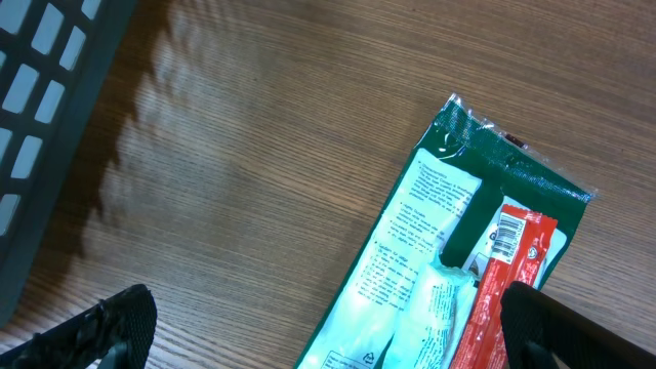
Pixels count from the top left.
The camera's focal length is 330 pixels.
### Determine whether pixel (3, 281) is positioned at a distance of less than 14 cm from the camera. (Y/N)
N

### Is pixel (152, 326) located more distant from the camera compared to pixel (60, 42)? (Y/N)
N

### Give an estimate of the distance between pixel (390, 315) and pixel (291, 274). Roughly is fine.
About 8 cm

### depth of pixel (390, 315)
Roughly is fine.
About 22 cm

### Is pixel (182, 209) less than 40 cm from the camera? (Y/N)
Y

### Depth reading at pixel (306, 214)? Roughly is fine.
About 25 cm

